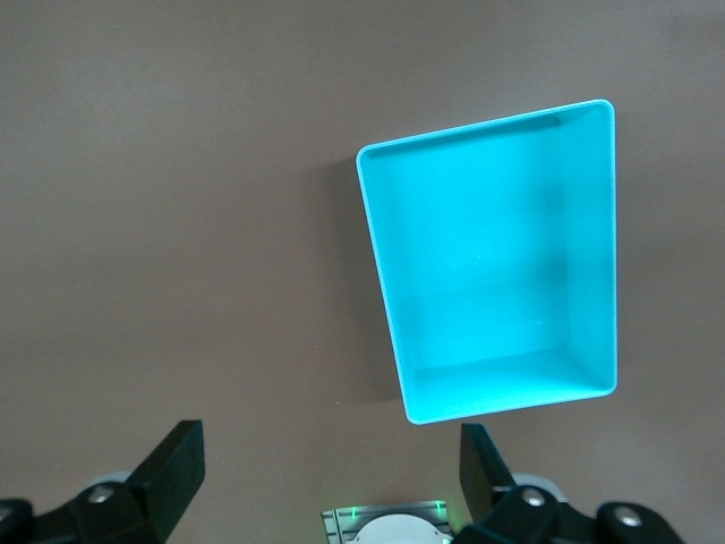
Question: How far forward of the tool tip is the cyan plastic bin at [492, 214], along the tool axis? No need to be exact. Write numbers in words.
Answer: Thirty-eight centimetres

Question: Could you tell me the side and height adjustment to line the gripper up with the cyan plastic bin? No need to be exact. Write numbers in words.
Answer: Right by seventeen centimetres; up by nine centimetres

